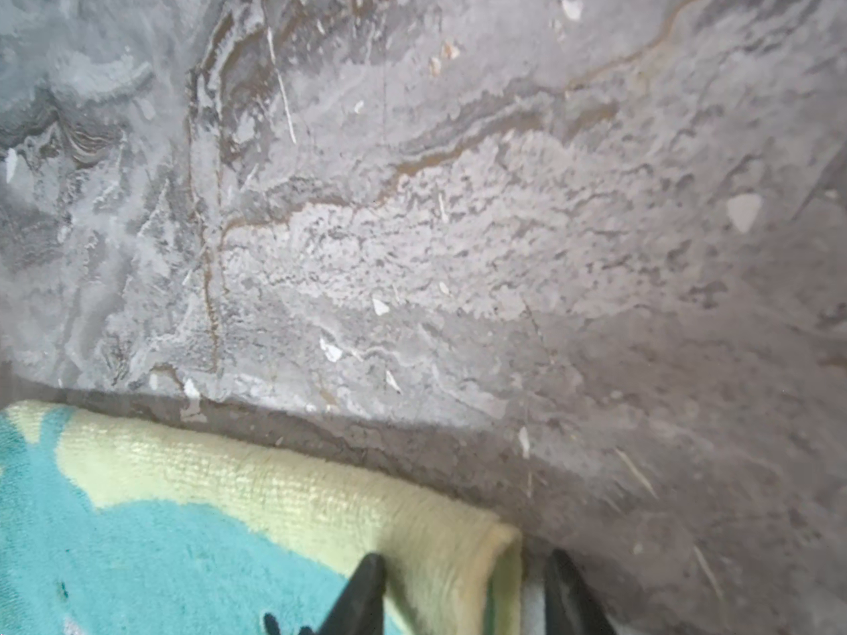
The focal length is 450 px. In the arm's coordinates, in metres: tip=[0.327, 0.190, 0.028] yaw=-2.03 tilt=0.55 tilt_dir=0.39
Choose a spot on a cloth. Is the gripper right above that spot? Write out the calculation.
Cloth: at (112, 544)
Going straight down, the gripper lands at: (459, 577)
Offset right in the picture ≈ -0.134 m
Offset up in the picture ≈ -0.029 m (measured parallel to the ground, though from here the point appears above the landing spot)
Picture right, in the arm's axes = (cos(yaw), sin(yaw)) = (cos(-2.03), sin(-2.03)) = (-0.443, -0.896)
Picture up, in the arm's axes = (-sin(yaw), cos(yaw)) = (0.896, -0.443)
Move = offset right · picture right + offset up · picture up = -0.134 · (-0.443, -0.896) + (-0.029) · (0.896, -0.443) = (0.033, 0.133) m
New position = tip + move = (0.327, 0.190) + (0.033, 0.133) = (0.360, 0.323) m
Length of the move = √(0.033² + 0.133²) = 0.137 m
Lined up (within 0.02 m)? 0.137 ≥ 0.02, so no
